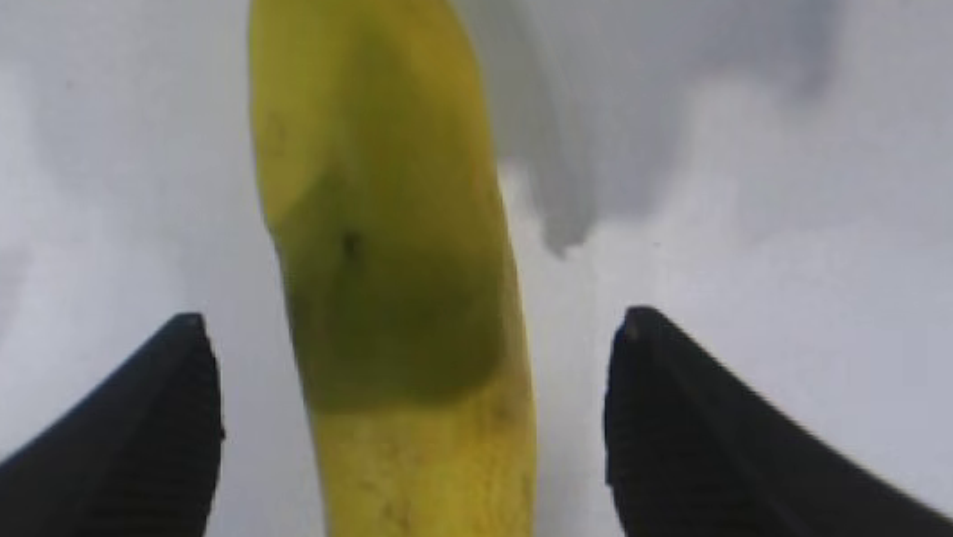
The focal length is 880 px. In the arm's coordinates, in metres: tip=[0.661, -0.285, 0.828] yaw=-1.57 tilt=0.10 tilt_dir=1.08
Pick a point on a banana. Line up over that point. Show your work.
Banana: pixel (377, 180)
Going straight down, the gripper lands at: (406, 335)
Error right in the image ≈ -0.003 m
Error up in the image ≈ 0.023 m
Image right, in the arm's axes = (cos(yaw), sin(yaw)) = (cos(-1.57), sin(-1.57)) = (0.001, -1.000)
Image up, in the arm's axes = (-sin(yaw), cos(yaw)) = (1.000, 0.001)
Move = error right * image right + error up * image up = -0.003 * (0.001, -1.000) + 0.023 * (1.000, 0.001) = (0.023, 0.003) m
Target = tip + move = (0.661, -0.285) + (0.023, 0.003) = (0.684, -0.282) m
Length of the move = sqrt(0.023^2 + 0.003^2) = 0.023 m
Lined up to begin with (within 0.02 m)? 0.023 >= 0.02, so no
